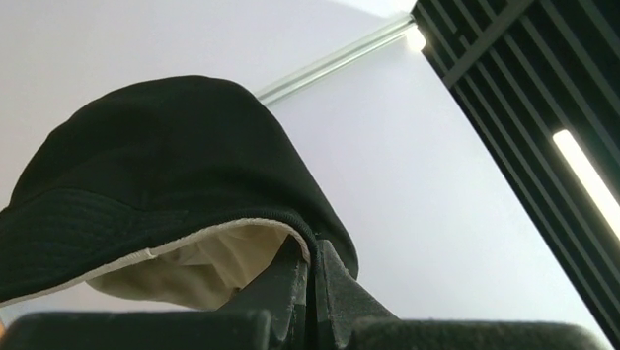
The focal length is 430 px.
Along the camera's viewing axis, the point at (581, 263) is 2.4 m out.
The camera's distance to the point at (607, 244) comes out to 2.2 m.
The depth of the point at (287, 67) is 0.8 m.
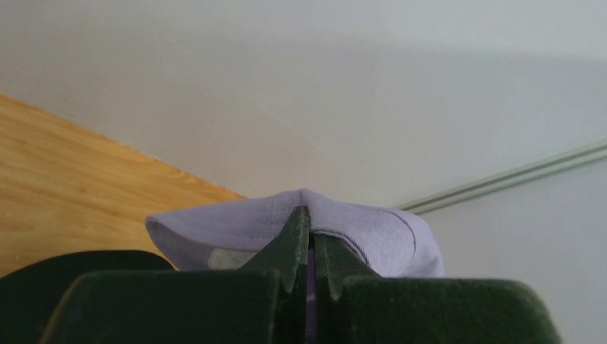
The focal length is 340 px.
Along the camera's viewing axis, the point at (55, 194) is 0.4 m out.
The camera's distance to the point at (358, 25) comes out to 0.4 m.
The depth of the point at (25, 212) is 0.4 m.
